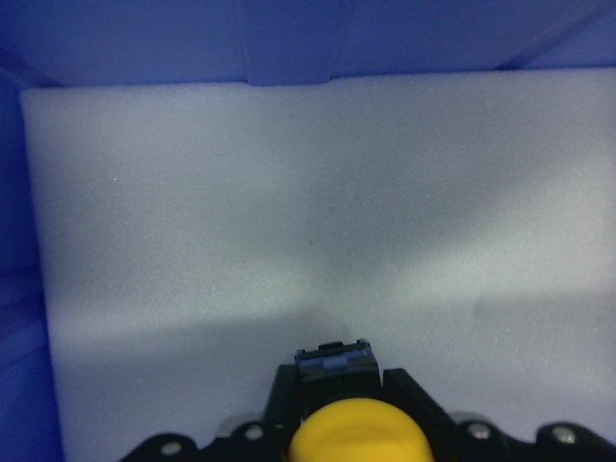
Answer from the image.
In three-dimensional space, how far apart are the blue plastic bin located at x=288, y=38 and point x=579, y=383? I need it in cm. ~19 cm
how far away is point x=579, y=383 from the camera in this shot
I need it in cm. ~20 cm
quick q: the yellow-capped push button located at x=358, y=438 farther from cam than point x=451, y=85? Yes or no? no
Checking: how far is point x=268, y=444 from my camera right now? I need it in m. ~0.11 m
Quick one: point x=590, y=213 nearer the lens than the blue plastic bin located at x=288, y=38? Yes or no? no
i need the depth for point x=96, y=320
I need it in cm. ~19 cm
